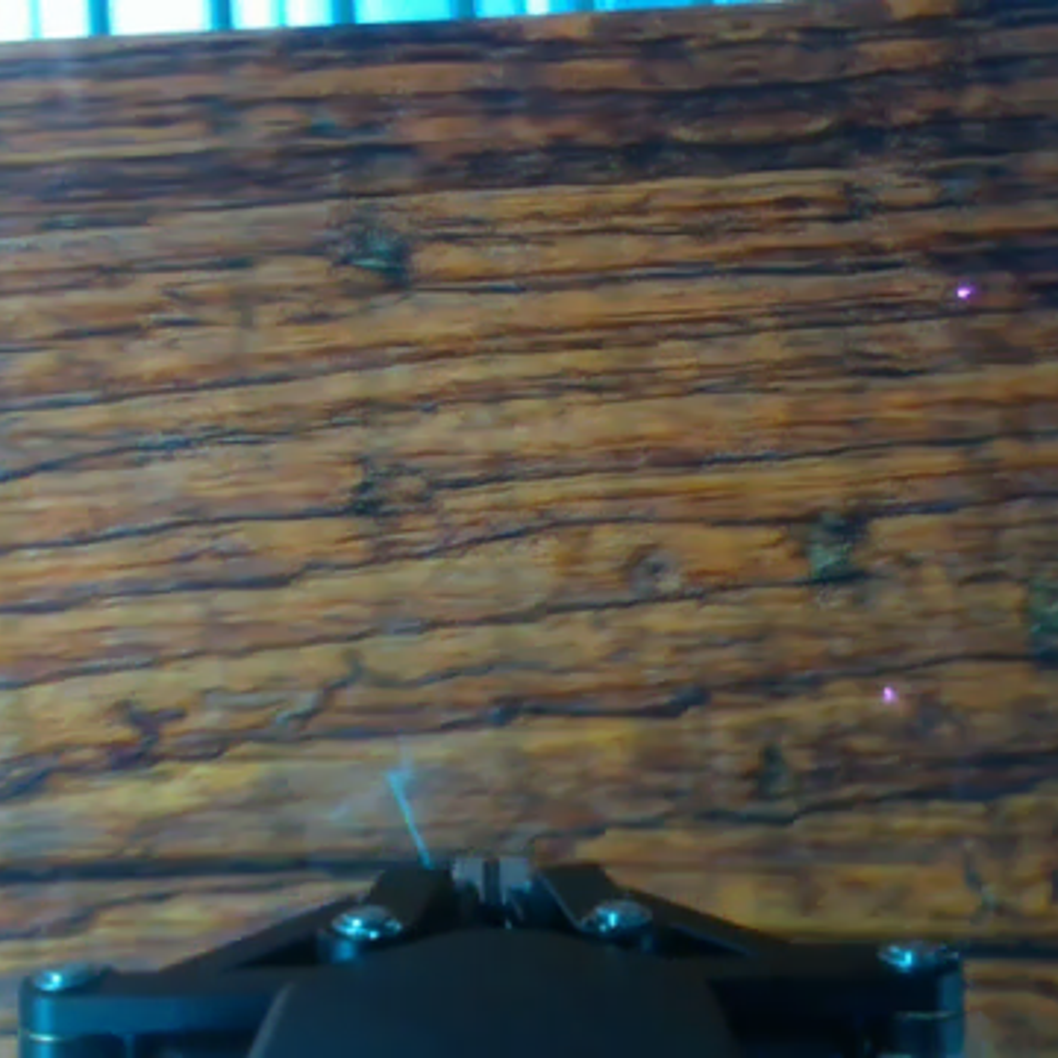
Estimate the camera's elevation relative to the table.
43.6 centimeters

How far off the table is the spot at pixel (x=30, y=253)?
0.0 centimeters

